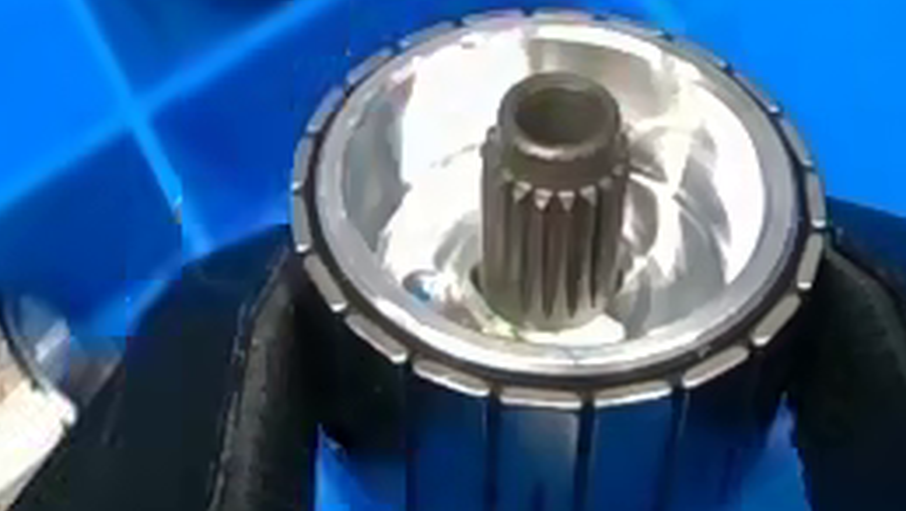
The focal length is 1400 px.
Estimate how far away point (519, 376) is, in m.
0.087
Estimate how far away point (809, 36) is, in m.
0.165
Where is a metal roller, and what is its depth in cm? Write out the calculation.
Location: (554, 285)
Edges: (309, 285), (806, 285)
Size in the image = 806 − 309 = 497 px
Actual size ≈ 3.3 cm
Depth = focal length × actual size ÷ size in the image = 1400 × 3.3 ÷ 497 = 9.3 cm
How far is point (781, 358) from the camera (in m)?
0.092
